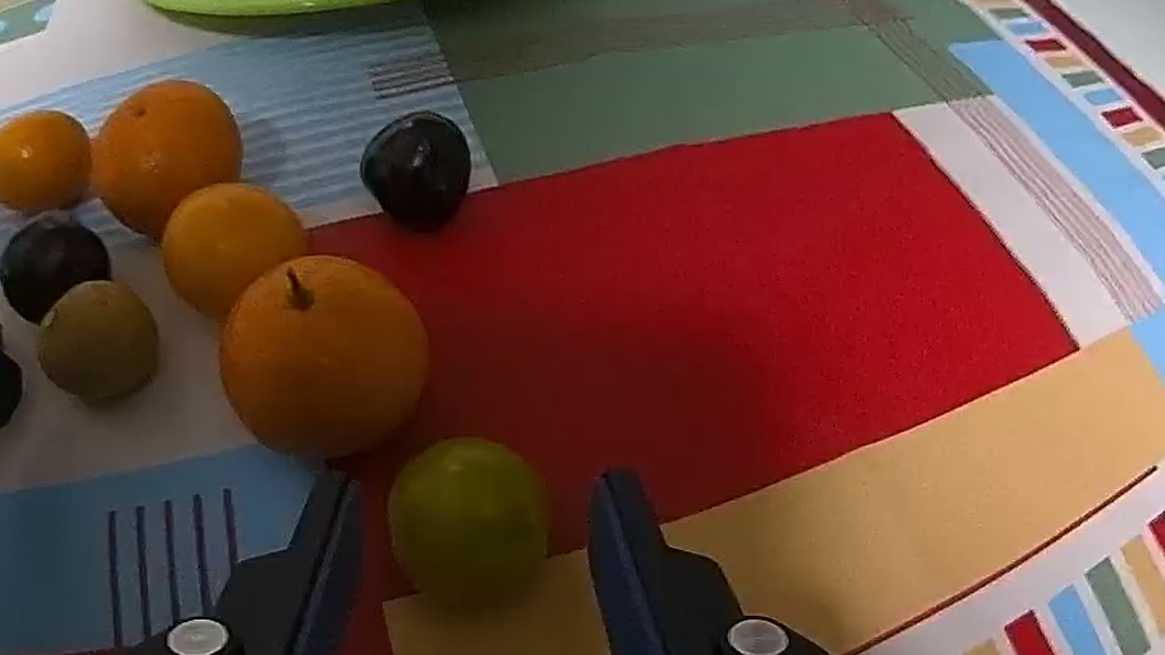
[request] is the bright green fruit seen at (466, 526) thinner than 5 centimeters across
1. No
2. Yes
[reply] 2.
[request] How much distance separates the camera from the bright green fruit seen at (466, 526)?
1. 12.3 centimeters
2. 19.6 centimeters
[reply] 1.
